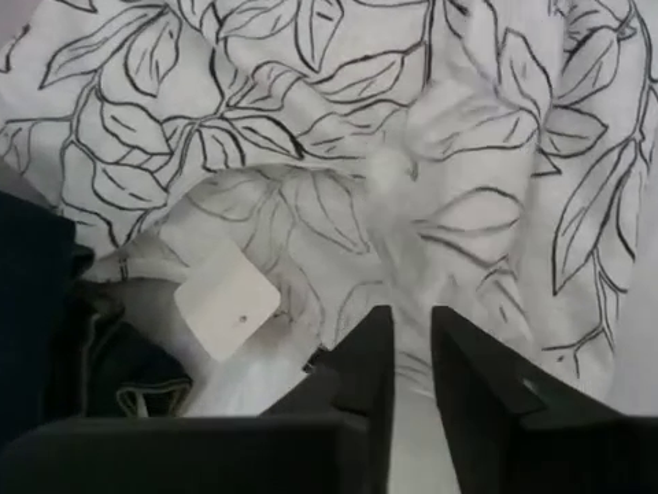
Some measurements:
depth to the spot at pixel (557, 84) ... 188 mm
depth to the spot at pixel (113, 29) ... 234 mm
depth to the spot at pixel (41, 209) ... 167 mm
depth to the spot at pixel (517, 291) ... 175 mm
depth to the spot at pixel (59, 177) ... 221 mm
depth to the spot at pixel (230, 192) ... 209 mm
